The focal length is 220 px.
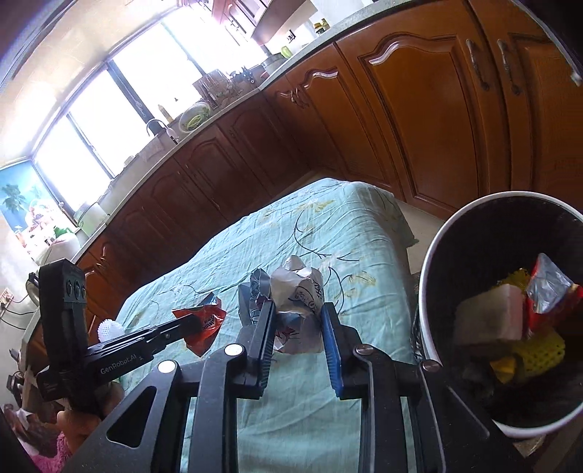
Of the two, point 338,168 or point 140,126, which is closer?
point 338,168

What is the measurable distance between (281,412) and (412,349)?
118mm

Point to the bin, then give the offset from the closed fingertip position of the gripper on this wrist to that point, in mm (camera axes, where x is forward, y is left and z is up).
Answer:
(426, 262), offset (17, -95, 27)

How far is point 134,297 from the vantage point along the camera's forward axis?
1.860ft

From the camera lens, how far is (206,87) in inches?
51.31

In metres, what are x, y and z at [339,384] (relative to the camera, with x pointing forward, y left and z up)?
(0.069, -0.015, -0.048)

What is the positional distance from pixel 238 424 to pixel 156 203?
150.6 centimetres

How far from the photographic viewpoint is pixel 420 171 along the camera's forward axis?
2.079ft

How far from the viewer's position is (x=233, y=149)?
132.4cm

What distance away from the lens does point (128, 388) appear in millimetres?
277

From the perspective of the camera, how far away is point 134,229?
127.9 cm

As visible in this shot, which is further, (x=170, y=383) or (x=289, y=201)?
(x=289, y=201)

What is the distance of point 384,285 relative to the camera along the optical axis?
0.186m

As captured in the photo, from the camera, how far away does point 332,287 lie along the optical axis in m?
0.220

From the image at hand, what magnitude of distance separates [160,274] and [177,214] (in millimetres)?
507

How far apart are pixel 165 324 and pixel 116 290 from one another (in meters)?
1.249

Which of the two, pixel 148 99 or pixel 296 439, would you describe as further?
pixel 148 99

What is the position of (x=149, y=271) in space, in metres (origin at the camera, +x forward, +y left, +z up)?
(1.441, 1.111, -0.164)

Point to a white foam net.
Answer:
(109, 329)
